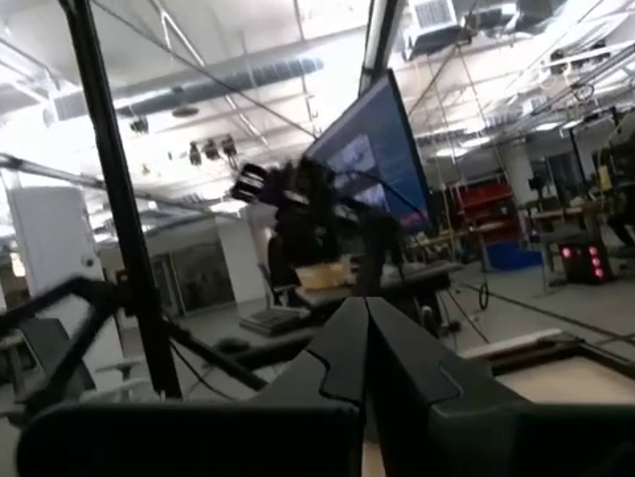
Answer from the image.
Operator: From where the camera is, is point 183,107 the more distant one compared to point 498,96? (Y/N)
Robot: N.
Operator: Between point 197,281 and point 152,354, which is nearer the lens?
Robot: Point 152,354 sits closer.
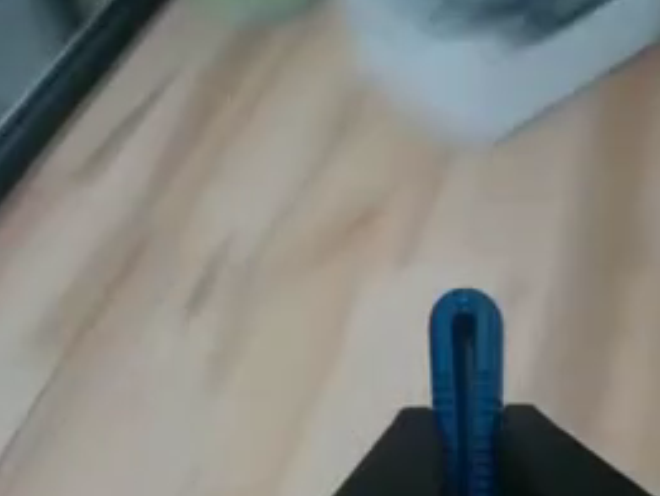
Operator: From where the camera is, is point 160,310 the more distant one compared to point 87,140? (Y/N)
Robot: N.
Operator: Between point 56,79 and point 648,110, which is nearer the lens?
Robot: Point 648,110 sits closer.
